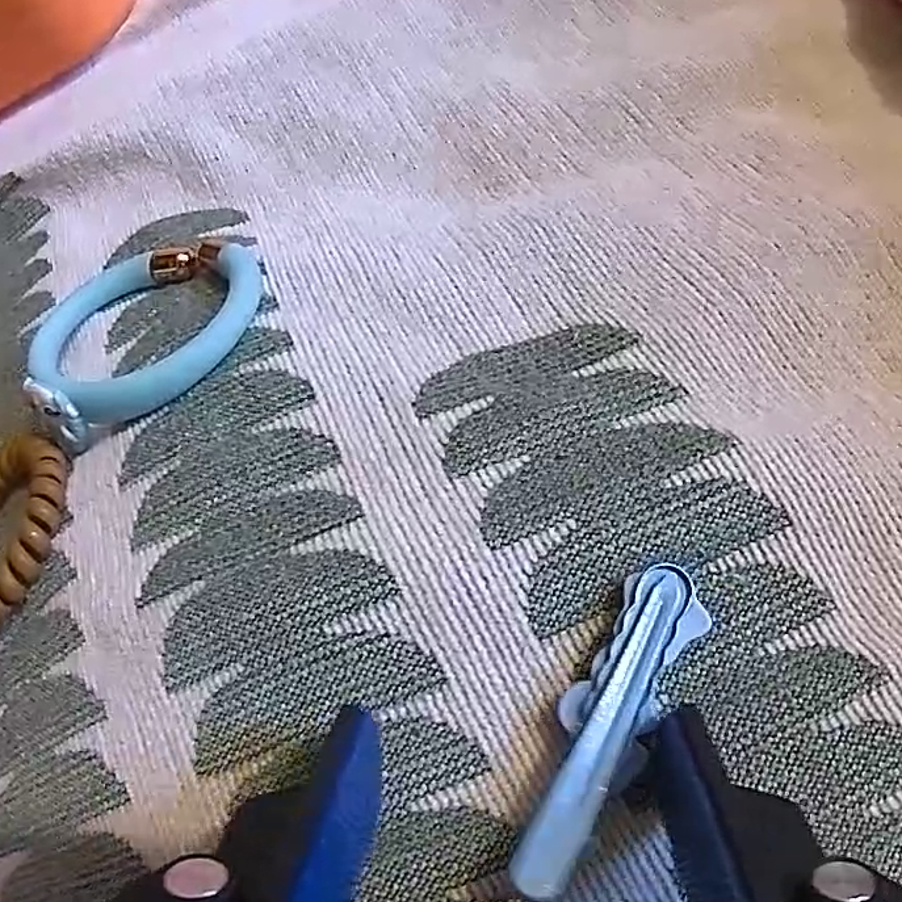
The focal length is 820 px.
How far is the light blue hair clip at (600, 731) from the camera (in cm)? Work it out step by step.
True size ≈ 5.8 cm
Endpoints: (518, 896), (682, 568)
Size in pixels = √((682 − 518)² + (896 − 568)²) = 367 px
Distance = focal length × true size / size in pixels = 820 × 5.8 / 367 = 13.0 cm
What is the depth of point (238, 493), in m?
0.152
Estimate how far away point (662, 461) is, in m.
0.145
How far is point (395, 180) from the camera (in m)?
0.206
